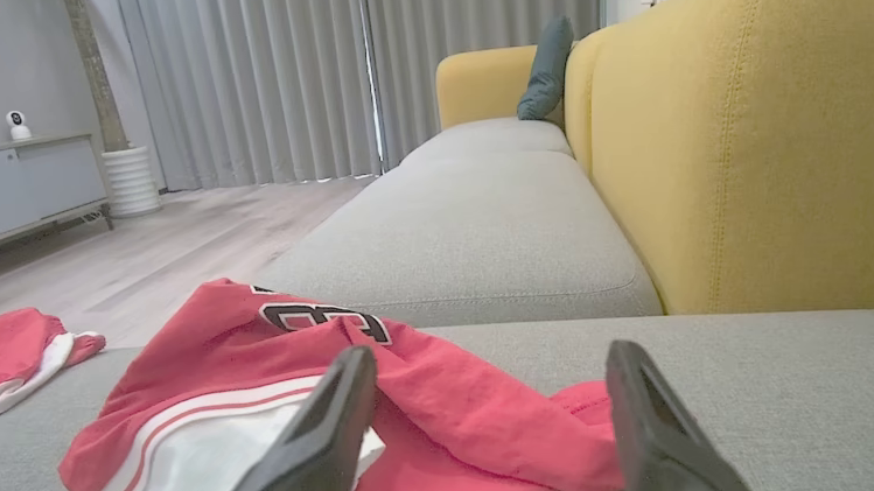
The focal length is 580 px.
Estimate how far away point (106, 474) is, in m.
0.29
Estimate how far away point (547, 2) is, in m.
3.47
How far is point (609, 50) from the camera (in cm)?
126.6
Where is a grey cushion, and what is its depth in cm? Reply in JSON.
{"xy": [474, 242], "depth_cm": 78.4}
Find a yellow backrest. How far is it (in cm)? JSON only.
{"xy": [811, 92], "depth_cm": 51.7}
